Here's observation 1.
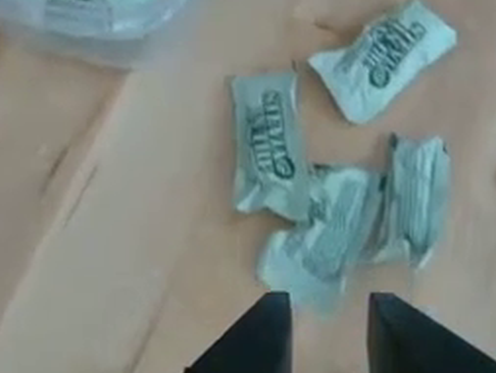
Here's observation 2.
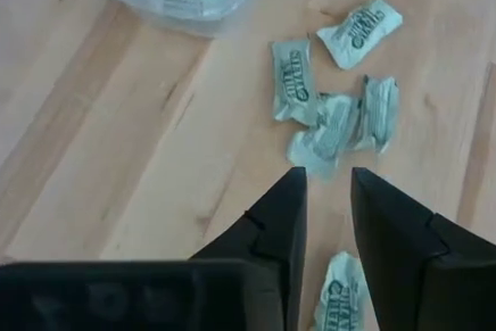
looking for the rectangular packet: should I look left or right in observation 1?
right
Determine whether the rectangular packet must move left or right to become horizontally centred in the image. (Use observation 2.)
left
